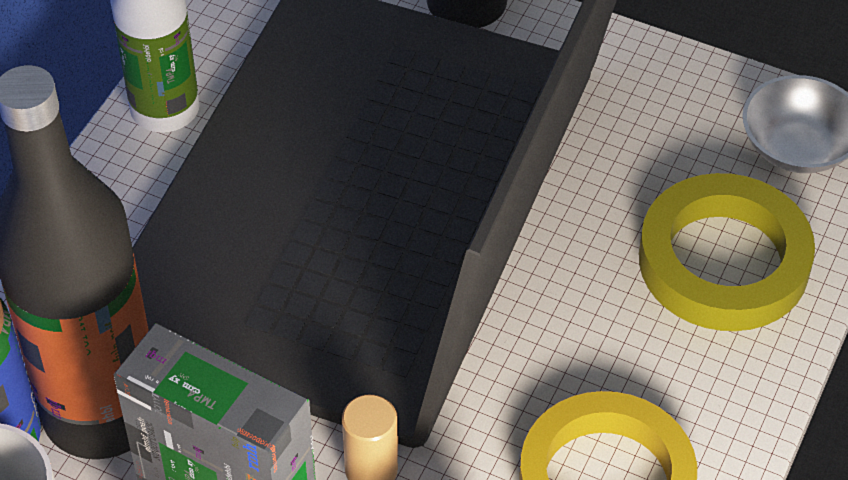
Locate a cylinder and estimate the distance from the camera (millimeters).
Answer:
(370, 439), 1146 millimeters

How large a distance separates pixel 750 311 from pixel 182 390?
0.407m

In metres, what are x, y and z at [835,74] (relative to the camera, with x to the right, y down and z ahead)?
(0.528, -0.212, 2.502)

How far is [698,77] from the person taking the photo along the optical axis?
4.604 ft

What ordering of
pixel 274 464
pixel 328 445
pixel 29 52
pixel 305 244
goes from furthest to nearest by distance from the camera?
pixel 29 52 → pixel 305 244 → pixel 328 445 → pixel 274 464

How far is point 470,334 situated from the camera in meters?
1.222

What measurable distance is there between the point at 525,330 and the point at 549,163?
131mm

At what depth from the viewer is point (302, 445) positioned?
41.08 inches

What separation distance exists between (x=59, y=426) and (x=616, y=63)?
1.605ft

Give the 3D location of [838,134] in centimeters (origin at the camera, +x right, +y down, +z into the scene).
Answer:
(28.9, -7.4, 135.9)

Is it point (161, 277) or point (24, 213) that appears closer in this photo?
point (24, 213)

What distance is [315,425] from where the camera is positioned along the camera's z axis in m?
1.223

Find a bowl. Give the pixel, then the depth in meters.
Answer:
(798, 123), 1.371 meters

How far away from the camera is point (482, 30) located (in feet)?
4.642

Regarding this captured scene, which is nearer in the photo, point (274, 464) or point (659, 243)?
point (274, 464)

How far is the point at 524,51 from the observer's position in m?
1.402

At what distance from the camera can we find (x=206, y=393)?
1.024 metres

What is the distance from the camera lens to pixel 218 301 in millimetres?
1267

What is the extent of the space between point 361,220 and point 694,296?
228mm
